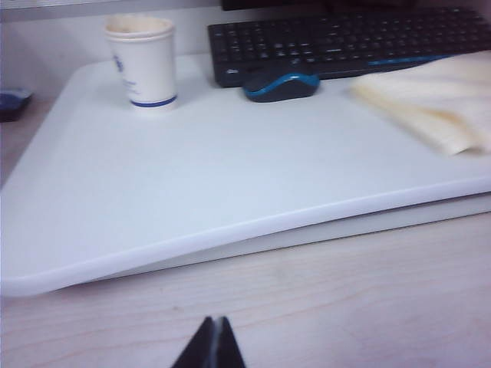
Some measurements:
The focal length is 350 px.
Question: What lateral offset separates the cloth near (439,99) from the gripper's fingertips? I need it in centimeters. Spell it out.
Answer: right: twenty-one centimetres

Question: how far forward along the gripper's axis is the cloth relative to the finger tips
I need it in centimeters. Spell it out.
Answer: thirty-one centimetres

